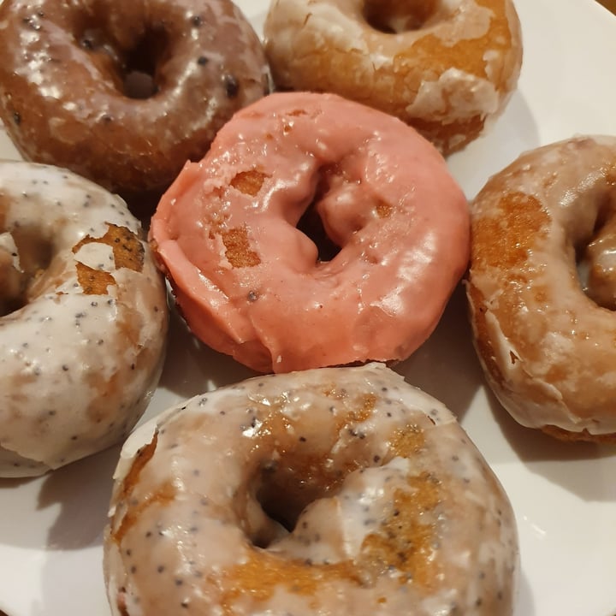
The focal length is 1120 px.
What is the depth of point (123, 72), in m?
0.316
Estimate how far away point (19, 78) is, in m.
0.289
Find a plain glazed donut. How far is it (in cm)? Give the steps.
Location: (320, 488)
Endpoints: (111, 505), (512, 512)
Span in the image = √((512 - 111)² + (512 - 505)²) = 401 px
True span ≈ 8.4 cm
Distance from the camera = focal length · true span / span in the image = 1120 · 8.4 / 401 = 23.5 cm
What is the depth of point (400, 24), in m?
0.326
